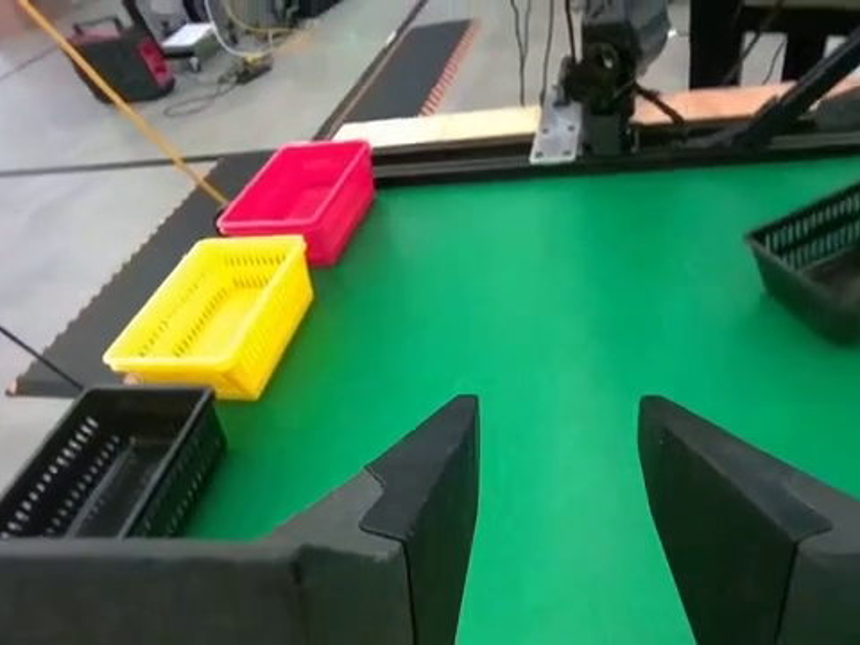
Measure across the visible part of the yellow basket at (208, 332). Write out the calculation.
Physical size ~ 12.3 cm
Edges: (166, 282), (286, 346)
Size in pixels = sqrt((286 - 166)**2 + (346 - 282)**2) = 136 px
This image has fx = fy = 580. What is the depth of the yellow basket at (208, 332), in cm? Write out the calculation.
Distance = focal length * physical size / size in pixels = 580 * 12.3 / 136 = 52.5 cm
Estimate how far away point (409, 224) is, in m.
0.619
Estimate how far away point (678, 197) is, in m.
0.570
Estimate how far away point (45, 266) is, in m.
2.335
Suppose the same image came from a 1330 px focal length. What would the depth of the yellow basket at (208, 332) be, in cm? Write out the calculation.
Distance = focal length * physical size / size in pixels = 1330 * 12.3 / 136 = 120.3 cm
